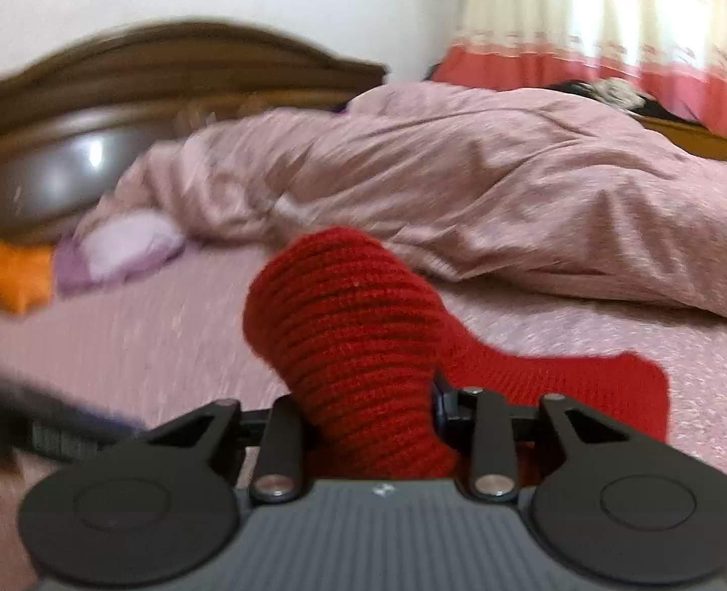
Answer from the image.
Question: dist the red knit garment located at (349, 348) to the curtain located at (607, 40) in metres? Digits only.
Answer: 2.765

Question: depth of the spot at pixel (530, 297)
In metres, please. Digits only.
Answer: 0.428

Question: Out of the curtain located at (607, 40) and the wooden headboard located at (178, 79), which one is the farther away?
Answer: curtain

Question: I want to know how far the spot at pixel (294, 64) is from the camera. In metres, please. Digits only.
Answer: 1.366

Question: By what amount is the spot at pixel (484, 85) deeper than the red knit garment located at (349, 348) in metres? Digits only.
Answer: 1.952

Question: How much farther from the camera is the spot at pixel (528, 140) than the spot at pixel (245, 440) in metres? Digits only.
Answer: 0.337

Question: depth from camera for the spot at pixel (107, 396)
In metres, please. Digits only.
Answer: 0.292

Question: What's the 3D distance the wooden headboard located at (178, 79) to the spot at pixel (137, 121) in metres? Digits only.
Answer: 0.230

